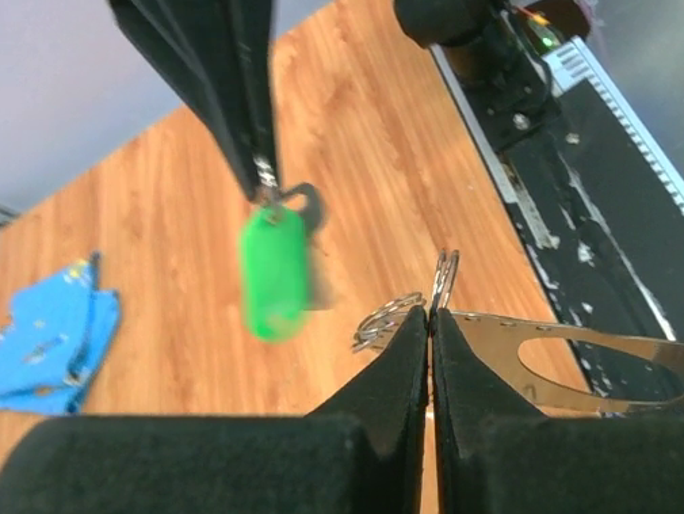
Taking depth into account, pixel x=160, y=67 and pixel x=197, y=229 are 52.6 cm apart.
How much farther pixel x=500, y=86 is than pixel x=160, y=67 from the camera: 33.1 cm.
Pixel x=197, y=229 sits 70.8 cm from the camera.
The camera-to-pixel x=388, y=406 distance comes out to 8.7 cm.
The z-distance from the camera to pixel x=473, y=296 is 47.4 cm.
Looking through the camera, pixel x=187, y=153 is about 78.1 cm away.
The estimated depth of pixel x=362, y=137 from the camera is 61.9 cm.
